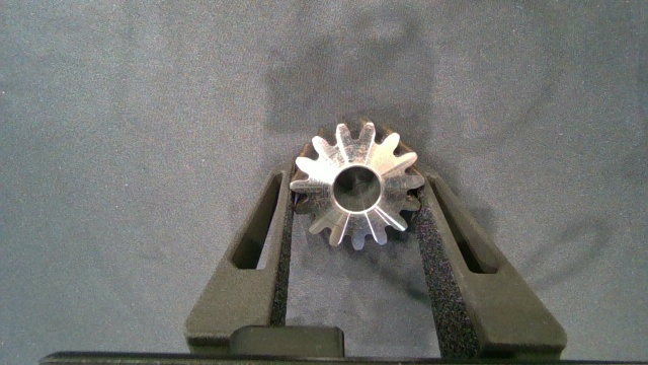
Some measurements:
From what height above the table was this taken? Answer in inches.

5.0 inches

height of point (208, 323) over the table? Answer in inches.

2.9 inches

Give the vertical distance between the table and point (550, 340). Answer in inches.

2.9 inches

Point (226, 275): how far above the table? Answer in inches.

2.5 inches

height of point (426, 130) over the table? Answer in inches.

0.0 inches

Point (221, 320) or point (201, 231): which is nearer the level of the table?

Point (201, 231)

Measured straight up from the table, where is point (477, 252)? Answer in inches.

2.0 inches

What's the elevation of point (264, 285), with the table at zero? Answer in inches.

2.6 inches

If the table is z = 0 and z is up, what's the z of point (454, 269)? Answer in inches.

2.2 inches

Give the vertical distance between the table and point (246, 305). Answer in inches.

2.8 inches

